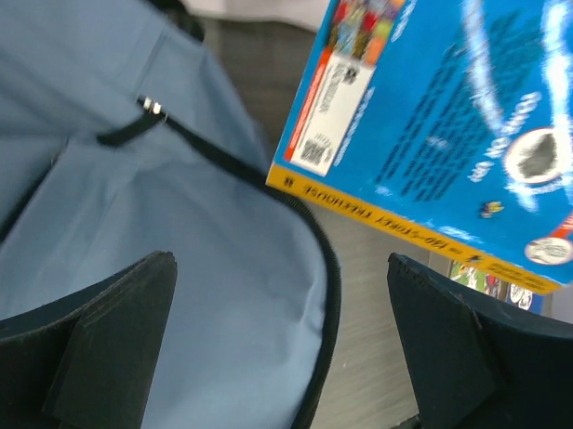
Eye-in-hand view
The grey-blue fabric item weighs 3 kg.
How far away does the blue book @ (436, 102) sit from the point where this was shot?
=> I'd estimate 18.3 centimeters.
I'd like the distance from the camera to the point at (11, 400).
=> It's 6.1 centimeters away.
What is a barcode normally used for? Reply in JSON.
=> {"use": "identifying a product when scanned"}
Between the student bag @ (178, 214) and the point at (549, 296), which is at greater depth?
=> The point at (549, 296) is the more distant one.
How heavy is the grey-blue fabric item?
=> 3 kg
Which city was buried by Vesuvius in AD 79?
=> Pompeii
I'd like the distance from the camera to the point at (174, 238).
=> About 23.7 centimeters from the camera.
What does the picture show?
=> Two dark gripper fingers are above a grey-blue fabric item with black trim, beside a shiny blue item with a yellow edge.
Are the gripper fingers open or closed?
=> Open
